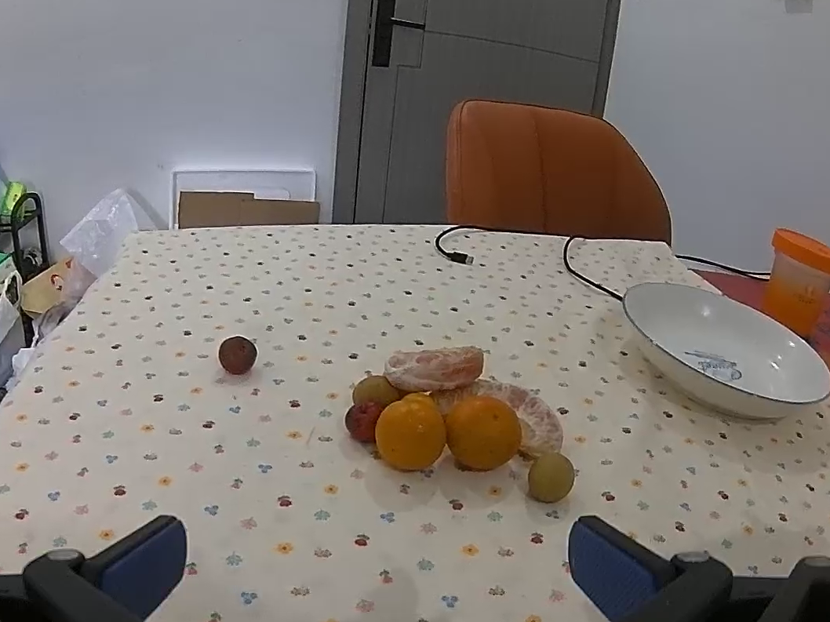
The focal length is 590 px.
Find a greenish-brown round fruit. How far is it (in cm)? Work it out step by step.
Location: (550, 480)
Edges: (551, 452), (551, 502)
Size in pixels = 502 − 452 = 50 px
Real size ≈ 2.7 cm
Distance = focal length × real size / size in pixels = 590 × 2.7 / 50 = 31.9 cm
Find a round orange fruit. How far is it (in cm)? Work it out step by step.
Location: (485, 430)
Edges: (479, 395), (489, 470)
Size in pixels = √((489 − 479)² + (470 − 395)²) = 76 px
Real size ≈ 4.2 cm
Distance = focal length × real size / size in pixels = 590 × 4.2 / 76 = 32.6 cm
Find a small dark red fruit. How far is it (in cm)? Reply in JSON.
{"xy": [236, 352], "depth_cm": 38.3}
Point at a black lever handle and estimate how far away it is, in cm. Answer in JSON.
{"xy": [384, 23], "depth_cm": 154.6}
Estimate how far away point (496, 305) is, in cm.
51.8
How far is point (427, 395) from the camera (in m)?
0.361
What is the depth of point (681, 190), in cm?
141.6
